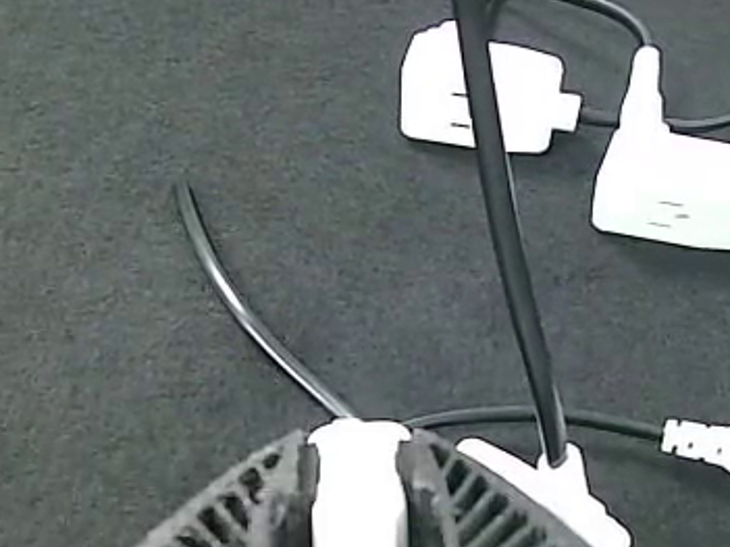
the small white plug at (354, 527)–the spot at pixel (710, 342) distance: 16 centimetres
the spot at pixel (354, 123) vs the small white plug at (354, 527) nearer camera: the small white plug at (354, 527)
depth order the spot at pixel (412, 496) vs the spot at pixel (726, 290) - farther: the spot at pixel (726, 290)
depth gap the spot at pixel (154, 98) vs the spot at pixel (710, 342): 7 centimetres
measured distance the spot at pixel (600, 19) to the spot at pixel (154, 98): 15 centimetres
